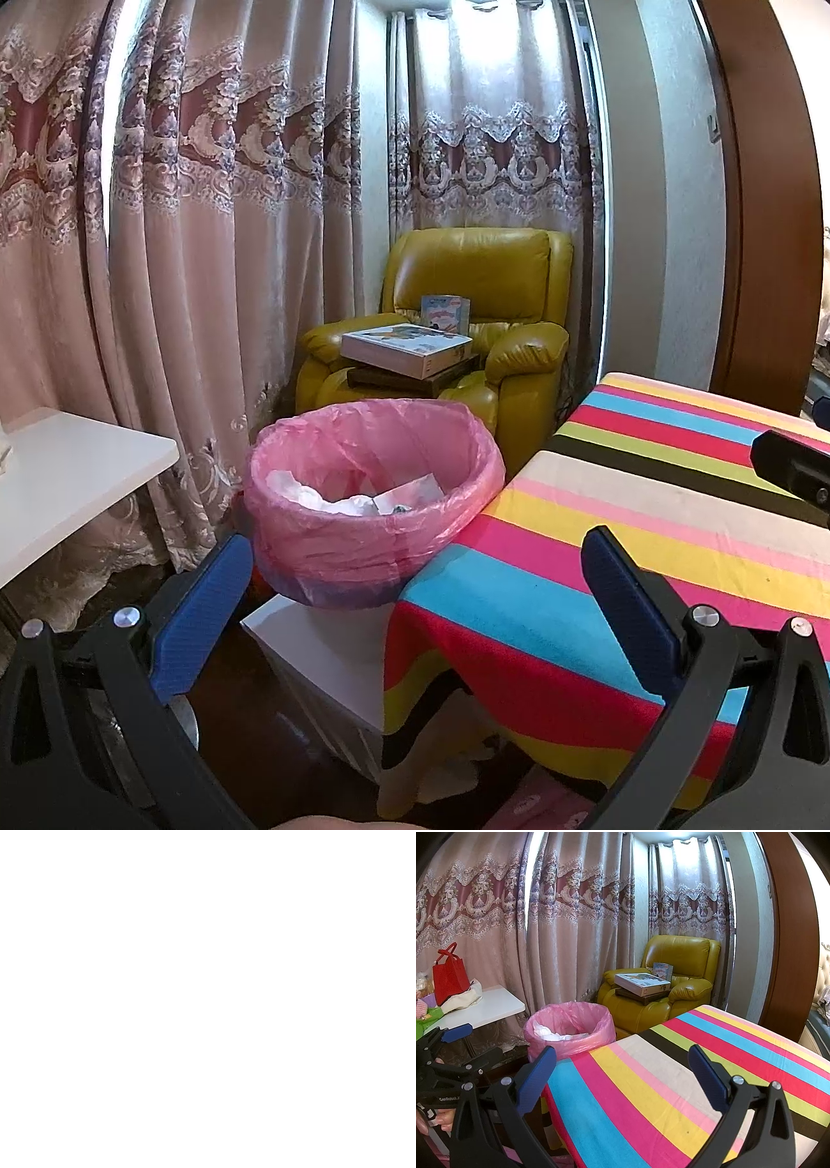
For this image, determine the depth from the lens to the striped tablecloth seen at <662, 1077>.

262 mm

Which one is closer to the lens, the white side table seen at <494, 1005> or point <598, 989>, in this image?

the white side table seen at <494, 1005>

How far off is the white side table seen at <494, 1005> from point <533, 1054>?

422 mm

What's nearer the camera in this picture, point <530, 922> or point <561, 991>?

point <530, 922>

